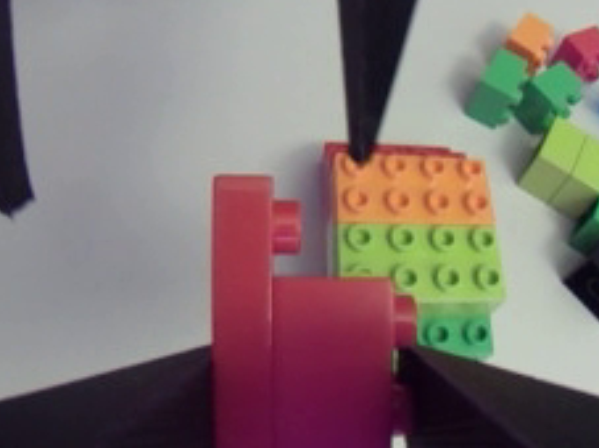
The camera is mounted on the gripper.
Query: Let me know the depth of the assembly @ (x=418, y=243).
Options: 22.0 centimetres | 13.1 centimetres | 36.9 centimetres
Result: 22.0 centimetres
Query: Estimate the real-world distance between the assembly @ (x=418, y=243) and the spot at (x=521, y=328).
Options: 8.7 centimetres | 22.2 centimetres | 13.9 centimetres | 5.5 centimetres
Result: 8.7 centimetres
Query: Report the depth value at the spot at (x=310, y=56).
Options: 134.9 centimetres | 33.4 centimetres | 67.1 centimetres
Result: 33.4 centimetres
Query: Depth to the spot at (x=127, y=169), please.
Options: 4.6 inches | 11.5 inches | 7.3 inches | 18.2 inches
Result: 11.5 inches
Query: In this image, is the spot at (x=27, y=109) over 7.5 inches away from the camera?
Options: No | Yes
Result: Yes
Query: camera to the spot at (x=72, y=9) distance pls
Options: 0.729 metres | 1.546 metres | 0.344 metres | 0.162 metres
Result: 0.344 metres
